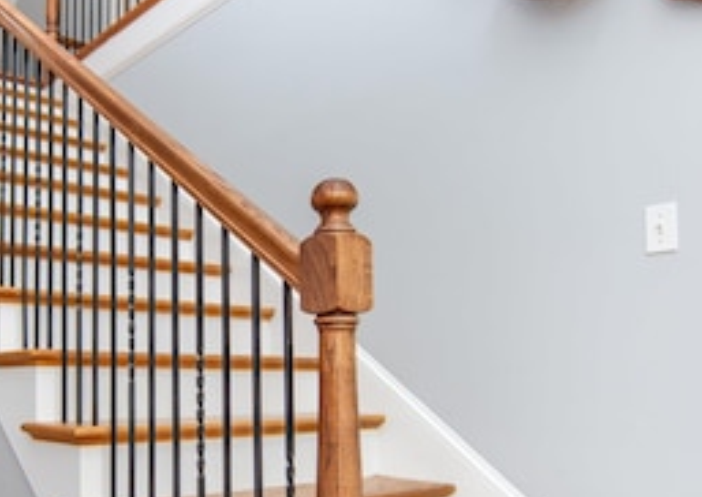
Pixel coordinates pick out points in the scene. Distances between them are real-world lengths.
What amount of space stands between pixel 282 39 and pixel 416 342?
131 cm

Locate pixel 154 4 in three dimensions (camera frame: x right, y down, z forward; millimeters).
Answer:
(-939, -1130, 3787)

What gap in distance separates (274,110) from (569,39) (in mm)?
1171

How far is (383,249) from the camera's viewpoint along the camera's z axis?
262 centimetres

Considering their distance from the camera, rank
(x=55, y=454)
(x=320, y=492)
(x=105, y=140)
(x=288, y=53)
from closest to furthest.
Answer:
(x=320, y=492)
(x=55, y=454)
(x=288, y=53)
(x=105, y=140)

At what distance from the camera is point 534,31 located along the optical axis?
2341 millimetres

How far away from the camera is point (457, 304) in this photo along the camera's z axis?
240cm

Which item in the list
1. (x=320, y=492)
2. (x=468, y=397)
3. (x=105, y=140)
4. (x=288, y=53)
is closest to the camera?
(x=320, y=492)

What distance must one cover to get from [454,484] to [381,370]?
0.45m

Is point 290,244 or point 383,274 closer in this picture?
point 290,244

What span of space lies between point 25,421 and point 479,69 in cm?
159

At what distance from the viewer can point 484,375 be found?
2306mm

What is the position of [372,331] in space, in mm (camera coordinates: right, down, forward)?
(55, 277, 2623)

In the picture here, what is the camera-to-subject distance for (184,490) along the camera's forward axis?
1866 millimetres

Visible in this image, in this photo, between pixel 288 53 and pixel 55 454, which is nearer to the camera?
pixel 55 454

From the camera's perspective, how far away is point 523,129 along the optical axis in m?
2.33

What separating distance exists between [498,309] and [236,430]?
81cm

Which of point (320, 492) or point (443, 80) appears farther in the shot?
point (443, 80)

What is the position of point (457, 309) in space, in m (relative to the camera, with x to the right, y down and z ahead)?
(0.29, 0.19, 2.40)

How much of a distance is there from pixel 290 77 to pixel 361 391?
1212 millimetres

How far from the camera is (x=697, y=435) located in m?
1.92

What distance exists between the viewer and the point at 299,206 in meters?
2.96

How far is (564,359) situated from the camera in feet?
7.06
